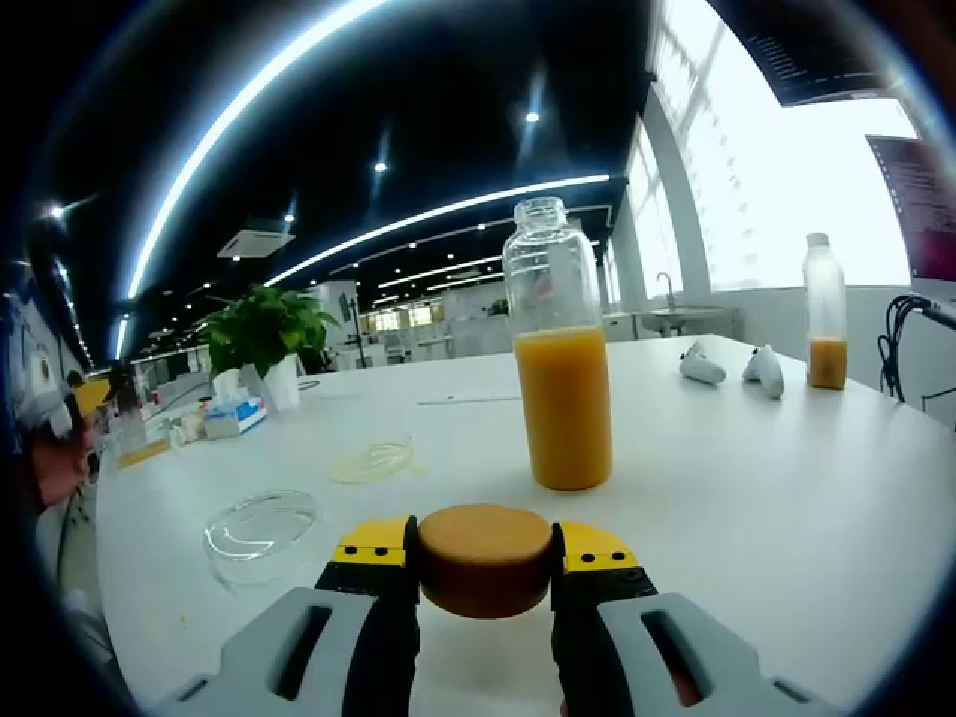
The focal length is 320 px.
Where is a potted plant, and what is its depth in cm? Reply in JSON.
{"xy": [257, 335], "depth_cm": 56.3}
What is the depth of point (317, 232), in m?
3.992
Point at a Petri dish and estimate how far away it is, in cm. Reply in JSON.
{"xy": [254, 544], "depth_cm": 16.2}
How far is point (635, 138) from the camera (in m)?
2.589
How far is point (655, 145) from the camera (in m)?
2.078
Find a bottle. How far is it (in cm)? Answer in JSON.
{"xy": [556, 317], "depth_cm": 20.2}
